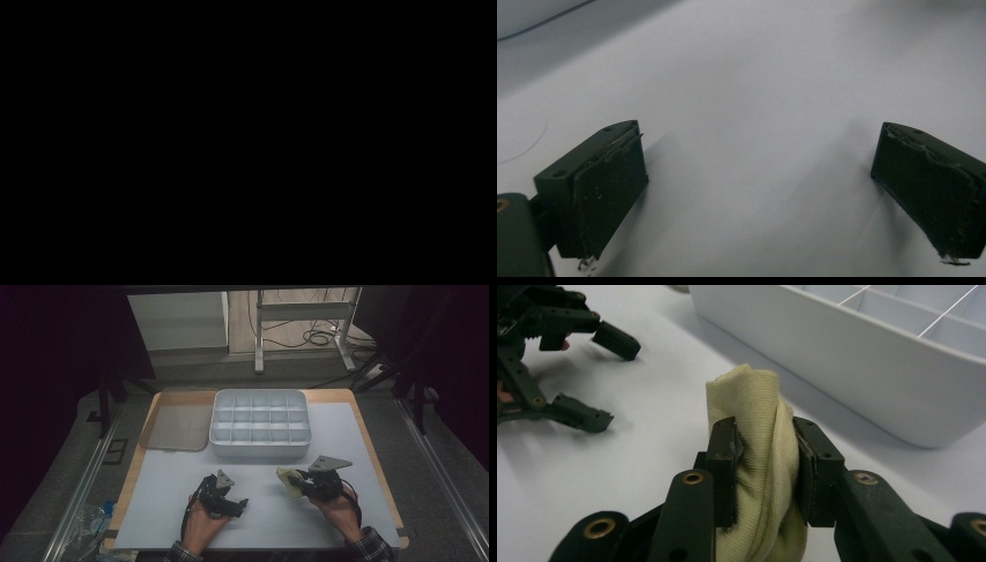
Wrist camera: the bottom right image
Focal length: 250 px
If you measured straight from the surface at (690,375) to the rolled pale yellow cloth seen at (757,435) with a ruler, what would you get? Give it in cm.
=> 16.9 centimetres
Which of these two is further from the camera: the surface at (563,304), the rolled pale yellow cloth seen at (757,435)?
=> the surface at (563,304)
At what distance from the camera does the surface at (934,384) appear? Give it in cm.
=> 13.3 centimetres
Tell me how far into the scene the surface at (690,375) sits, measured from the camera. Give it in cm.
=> 23.9 centimetres
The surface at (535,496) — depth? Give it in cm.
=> 17.4 centimetres
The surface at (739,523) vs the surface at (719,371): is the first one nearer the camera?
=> yep
